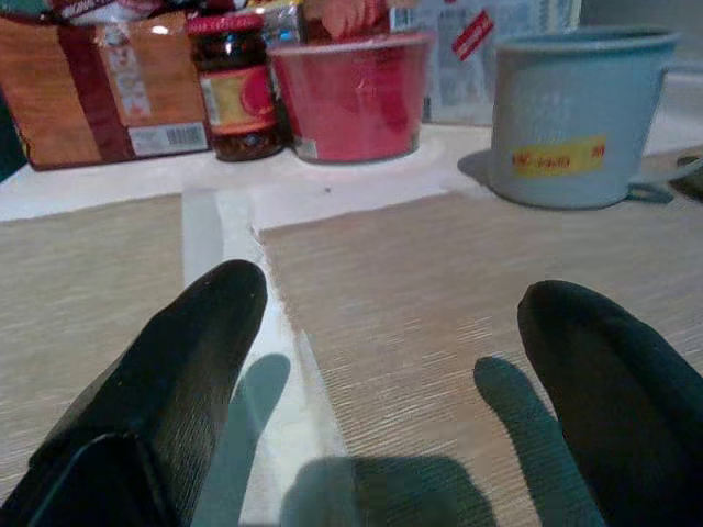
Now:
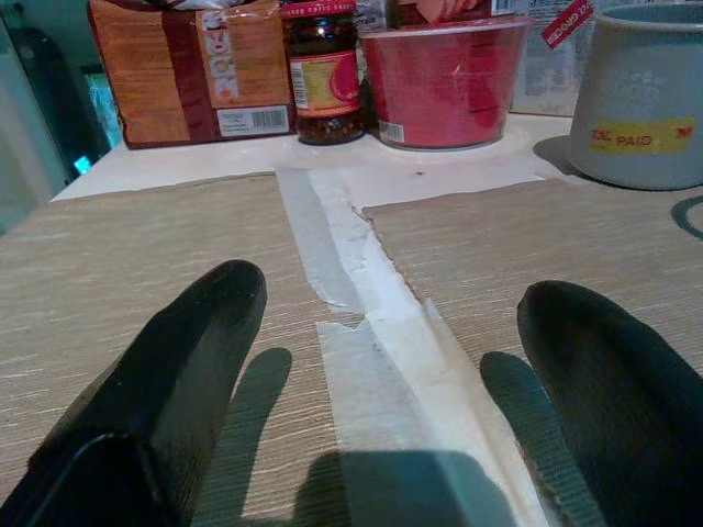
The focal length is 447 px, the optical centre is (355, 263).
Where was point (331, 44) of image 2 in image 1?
[239, 60]
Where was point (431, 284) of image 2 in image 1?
[310, 313]
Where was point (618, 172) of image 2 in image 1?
[513, 185]
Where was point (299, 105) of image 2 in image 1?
[212, 122]
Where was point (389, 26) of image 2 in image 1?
[301, 40]
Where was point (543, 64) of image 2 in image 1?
[455, 75]
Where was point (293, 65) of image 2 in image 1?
[203, 81]
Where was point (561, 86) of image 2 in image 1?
[475, 97]
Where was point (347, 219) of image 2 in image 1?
[243, 242]
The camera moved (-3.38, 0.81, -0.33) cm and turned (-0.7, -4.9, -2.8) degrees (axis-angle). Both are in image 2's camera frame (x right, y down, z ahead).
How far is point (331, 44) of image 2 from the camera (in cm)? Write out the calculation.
In image 1: (239, 60)
Lens distortion: small
With the camera's turn undone = (239, 60) rotated by (0.7, 4.9, 2.8) degrees = (288, 53)
Shift in x = 288 − 331 = -43 px
Pixels from centre = 288 − 355 = -67 px
Depth = (focal length × move right − pixels from centre × move ahead) ÷ shift = (447 × (-3.38) − (-67) × (-0.33)) ÷ (-43) = (-1510.86 − 22.11) ÷ (-43) = -1532.97 ÷ (-43) = 35.7 cm
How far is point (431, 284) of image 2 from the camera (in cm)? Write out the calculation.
In image 1: (310, 313)
Lens distortion: small
With the camera's turn undone = (310, 313) rotated by (0.7, 4.9, 2.8) degrees = (346, 306)
Shift in x = 346 − 431 = -85 px
Pixels from centre = 346 − 355 = -9 px
Depth = (focal length × move right − pixels from centre × move ahead) ÷ shift = (447 × (-3.38) − (-9) × (-0.33)) ÷ (-85) = (-1510.86 − 2.97) ÷ (-85) = -1513.83 ÷ (-85) = 17.8 cm
